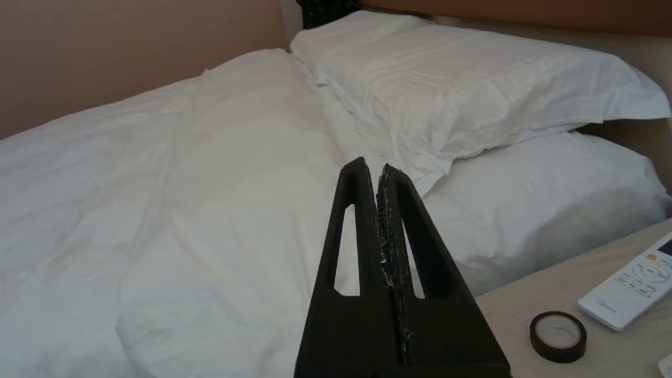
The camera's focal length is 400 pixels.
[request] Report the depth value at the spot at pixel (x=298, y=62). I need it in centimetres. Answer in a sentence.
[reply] It's about 151.1 centimetres away.
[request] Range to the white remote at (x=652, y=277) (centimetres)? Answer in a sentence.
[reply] Its depth is about 43.5 centimetres.
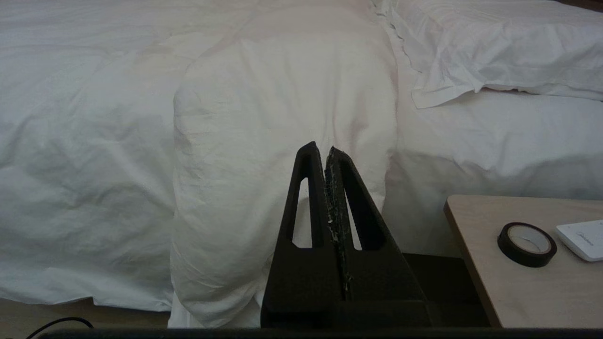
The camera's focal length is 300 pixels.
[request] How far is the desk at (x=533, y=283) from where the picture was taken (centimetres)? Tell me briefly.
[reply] Maybe 33.0 centimetres.
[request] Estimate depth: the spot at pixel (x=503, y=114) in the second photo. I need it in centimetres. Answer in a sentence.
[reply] The depth is 49.3 centimetres.
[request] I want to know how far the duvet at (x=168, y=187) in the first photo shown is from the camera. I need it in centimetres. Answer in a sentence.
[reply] It's about 71.7 centimetres away.
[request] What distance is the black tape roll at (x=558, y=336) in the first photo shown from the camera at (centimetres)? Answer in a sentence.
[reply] The depth is 41.7 centimetres.
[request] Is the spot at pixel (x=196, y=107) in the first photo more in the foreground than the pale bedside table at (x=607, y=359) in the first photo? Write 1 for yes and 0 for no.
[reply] 0
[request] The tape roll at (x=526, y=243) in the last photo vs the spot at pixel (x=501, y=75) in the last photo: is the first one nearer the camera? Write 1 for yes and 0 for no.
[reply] 1
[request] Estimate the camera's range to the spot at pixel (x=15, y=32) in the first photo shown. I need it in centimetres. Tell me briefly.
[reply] Depth: 225.0 centimetres.
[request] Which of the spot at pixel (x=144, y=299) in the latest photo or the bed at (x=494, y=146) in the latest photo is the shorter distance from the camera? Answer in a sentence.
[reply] It's the bed at (x=494, y=146) in the latest photo.
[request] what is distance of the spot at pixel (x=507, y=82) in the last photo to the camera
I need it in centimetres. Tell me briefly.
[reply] Approximately 52.0 centimetres.
